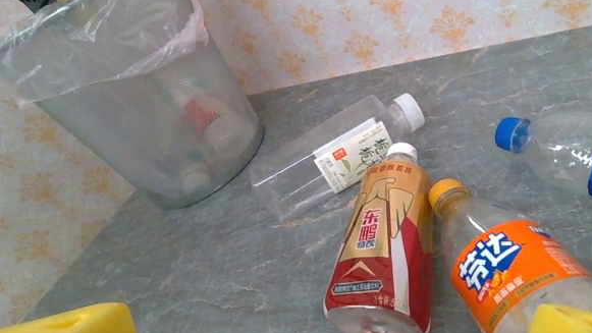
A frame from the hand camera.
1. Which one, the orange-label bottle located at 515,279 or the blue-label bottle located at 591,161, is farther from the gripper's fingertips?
blue-label bottle
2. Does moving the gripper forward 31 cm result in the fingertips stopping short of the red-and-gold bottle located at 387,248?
no
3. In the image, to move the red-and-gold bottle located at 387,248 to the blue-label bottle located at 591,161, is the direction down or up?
up
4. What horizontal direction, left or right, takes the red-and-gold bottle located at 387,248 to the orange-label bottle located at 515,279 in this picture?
right
